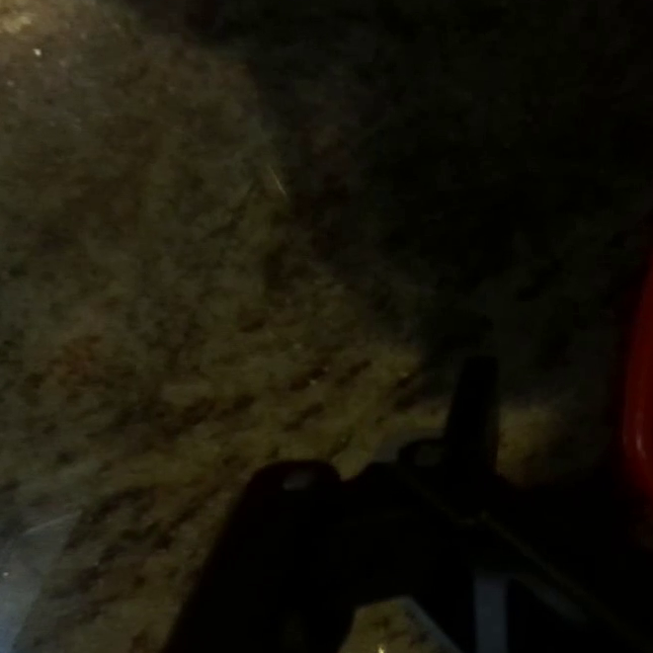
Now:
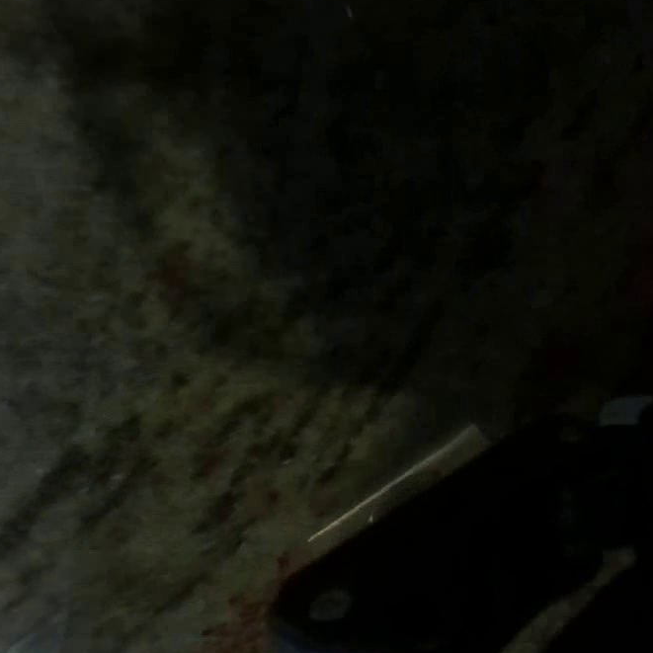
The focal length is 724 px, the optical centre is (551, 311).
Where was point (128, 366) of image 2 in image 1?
[17, 437]
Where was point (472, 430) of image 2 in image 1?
hidden
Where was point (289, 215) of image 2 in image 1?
[207, 327]
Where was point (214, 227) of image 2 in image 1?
[127, 326]
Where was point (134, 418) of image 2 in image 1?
[15, 484]
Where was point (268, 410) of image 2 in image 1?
[151, 500]
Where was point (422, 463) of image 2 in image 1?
hidden
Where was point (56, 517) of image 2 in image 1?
out of view
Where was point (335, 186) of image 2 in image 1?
[260, 307]
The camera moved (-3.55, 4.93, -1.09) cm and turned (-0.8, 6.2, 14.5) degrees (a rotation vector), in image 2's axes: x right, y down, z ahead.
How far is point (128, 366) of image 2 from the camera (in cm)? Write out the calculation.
Same point in image 1: (17, 437)
Lens distortion: small
With the camera's turn undone = (17, 437) rotated by (0.8, -6.2, -14.5) degrees = (-58, 589)
Parallax in y = 589 - 366 = 223 px
Pixels from centre = 589 - 311 = 278 px
Depth = (focal length × move down - pixels from centre × move ahead) / parallax = (724 × 4.93 - 278 × (-1.09)) / 223 = (3569.32 - (-303.02)) / 223 = 3872.34 / 223 = 17.4 cm
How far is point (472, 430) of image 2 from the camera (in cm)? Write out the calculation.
Same point in image 1: hidden, so can't triangulate
Depth ≈ 22.8 cm
